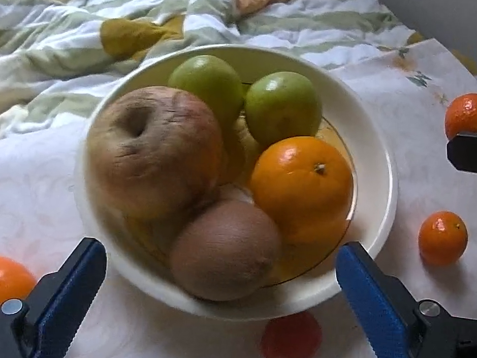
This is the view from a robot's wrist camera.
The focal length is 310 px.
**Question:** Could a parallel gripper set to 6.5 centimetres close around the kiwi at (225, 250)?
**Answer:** Yes.

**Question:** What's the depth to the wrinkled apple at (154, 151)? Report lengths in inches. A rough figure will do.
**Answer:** Seen from the camera, the wrinkled apple at (154, 151) lies at a depth of 5 inches.

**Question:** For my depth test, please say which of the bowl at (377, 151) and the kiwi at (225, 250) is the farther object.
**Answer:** Out of the bowl at (377, 151) and the kiwi at (225, 250), the one further from the camera is the bowl.

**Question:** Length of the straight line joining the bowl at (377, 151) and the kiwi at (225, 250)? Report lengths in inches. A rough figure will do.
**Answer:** Going straight from the bowl at (377, 151) to the kiwi at (225, 250) covers 5 inches.

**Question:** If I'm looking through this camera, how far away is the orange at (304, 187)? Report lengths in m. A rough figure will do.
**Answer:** The z-distance from the camera to the orange at (304, 187) is 0.15 metres.

